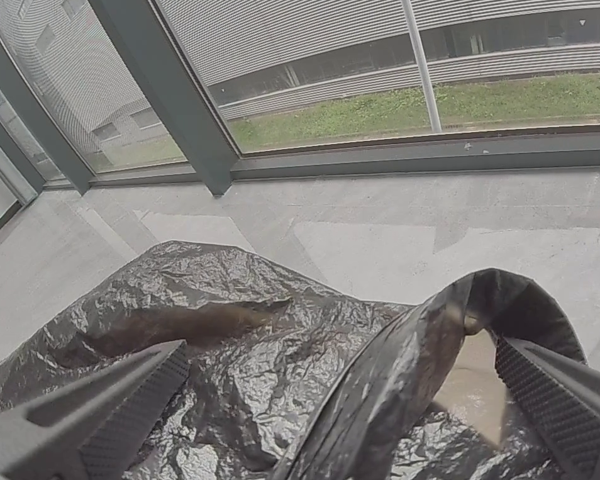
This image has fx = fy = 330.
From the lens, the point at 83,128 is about 1542 mm away.
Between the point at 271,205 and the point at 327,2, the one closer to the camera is the point at 327,2.
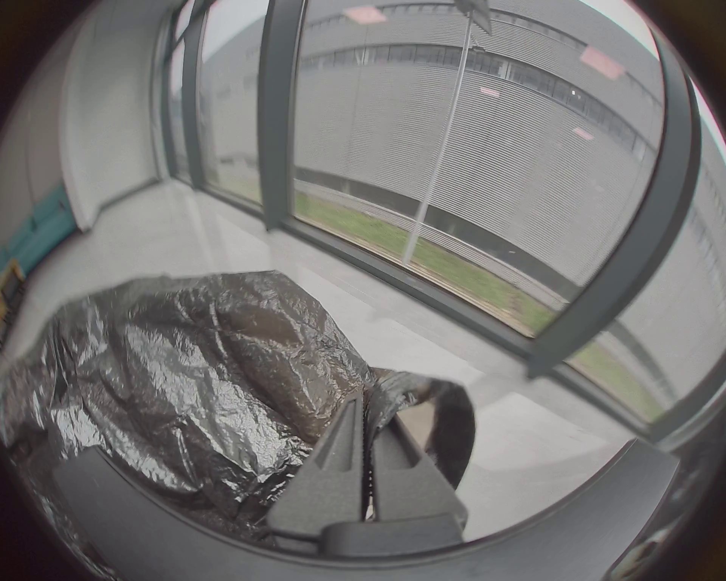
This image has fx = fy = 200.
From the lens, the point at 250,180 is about 1101 mm away.
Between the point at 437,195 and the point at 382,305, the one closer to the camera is the point at 437,195.
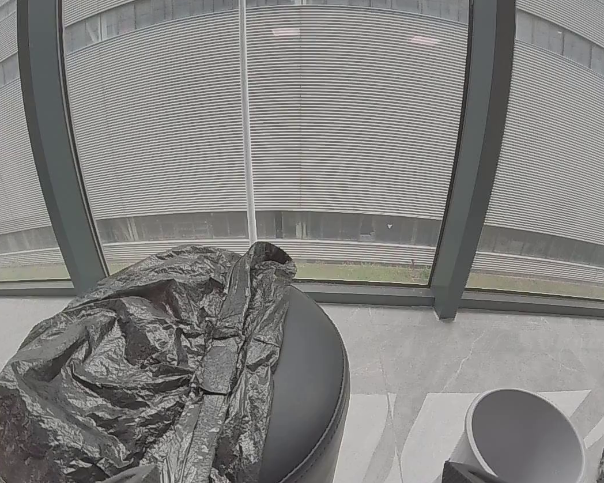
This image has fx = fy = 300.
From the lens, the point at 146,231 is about 1142 mm away.
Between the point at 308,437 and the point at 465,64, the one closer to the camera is the point at 308,437.
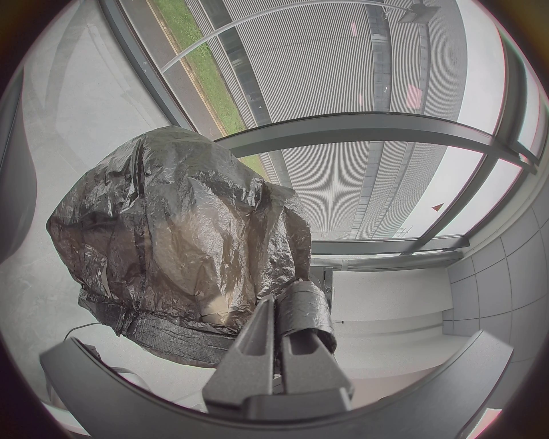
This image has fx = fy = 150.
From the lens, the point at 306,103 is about 562 mm away.
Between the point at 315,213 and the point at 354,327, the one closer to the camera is the point at 315,213.
